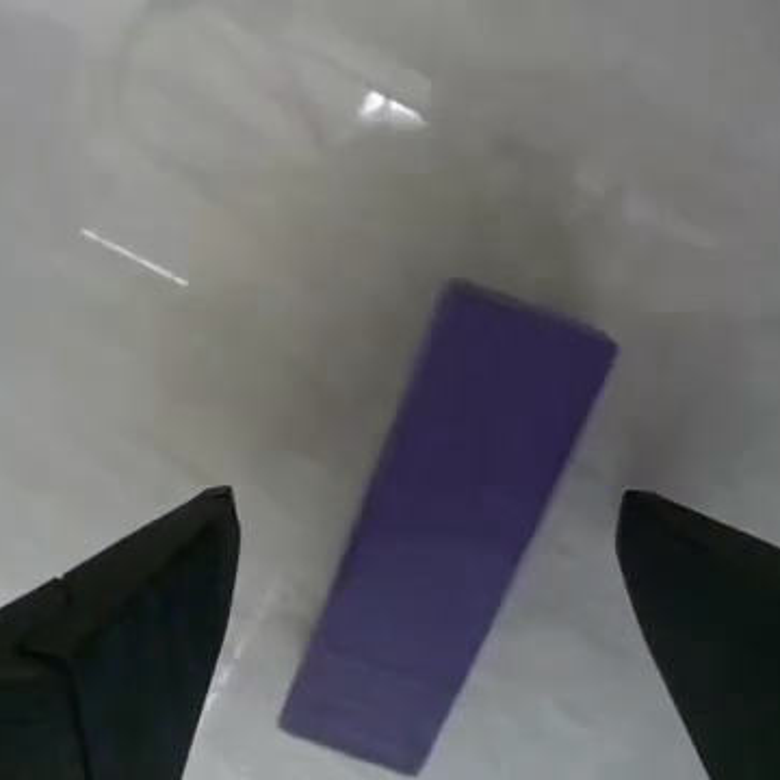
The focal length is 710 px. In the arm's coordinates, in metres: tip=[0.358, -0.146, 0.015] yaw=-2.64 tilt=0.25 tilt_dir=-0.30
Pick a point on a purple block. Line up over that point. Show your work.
Purple block: at (453, 525)
Spot straight below the gripper: (433, 519)
Gap right in the picture ≈ 0.004 m
Gap up in the picture ≈ 0.000 m
Picture right, in the arm's axes = (cos(yaw), sin(yaw)) = (cos(-2.64), sin(-2.64)) = (-0.877, -0.481)
Picture up, in the arm's axes = (-sin(yaw), cos(yaw)) = (0.481, -0.877)
Move = gap right · picture right + gap up · picture up = 0.004 · (-0.877, -0.481) + 0.000 · (0.481, -0.877) = (-0.004, -0.002) m
Target = tip + move = (0.358, -0.146) + (-0.004, -0.002) = (0.354, -0.148) m
Length of the move = √((-0.004)² + (-0.002)²) = 0.004 m
Already lined up (within 0.02 m)? 0.004 < 0.02, so yes
